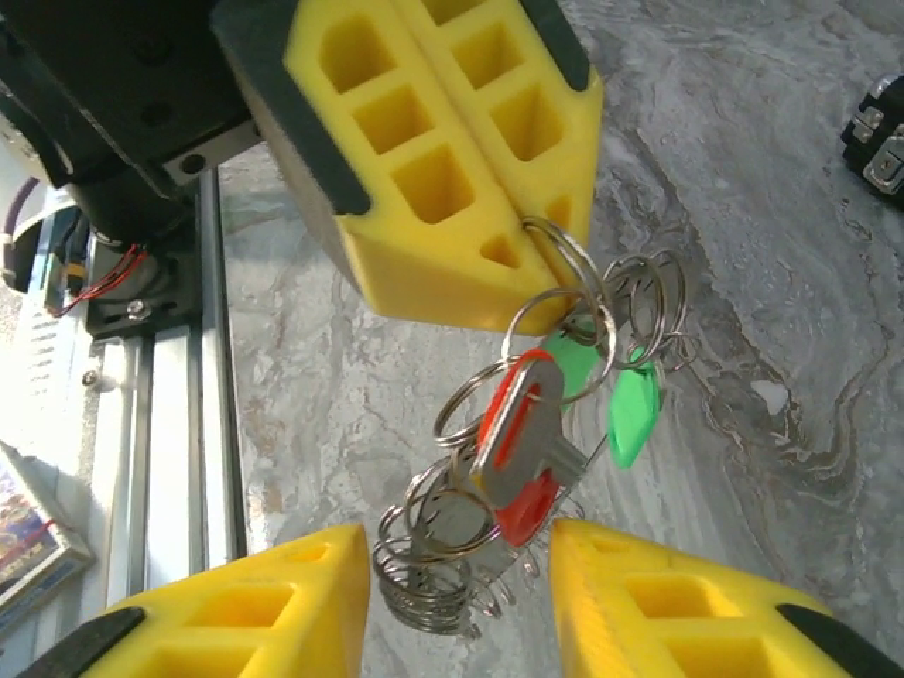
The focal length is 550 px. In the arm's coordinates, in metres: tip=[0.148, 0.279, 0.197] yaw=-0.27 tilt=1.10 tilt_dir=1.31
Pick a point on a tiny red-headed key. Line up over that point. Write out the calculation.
Tiny red-headed key: pixel (512, 431)
Spot straight below the gripper: (470, 675)
Error right in the picture ≈ 0.008 m
Error up in the picture ≈ 0.013 m
Picture right, in the arm's axes = (cos(yaw), sin(yaw)) = (cos(-0.27), sin(-0.27)) = (0.964, -0.267)
Picture up, in the arm's axes = (-sin(yaw), cos(yaw)) = (0.267, 0.964)
Move = error right × picture right + error up × picture up = 0.008 × (0.964, -0.267) + 0.013 × (0.267, 0.964) = (0.011, 0.010) m
New position = tip + move = (0.148, 0.279) + (0.011, 0.010) = (0.159, 0.289) m
Distance to move = √(0.011² + 0.010²) = 0.015 m
Lined up already (within 0.02 m)? 0.015 < 0.02, so yes
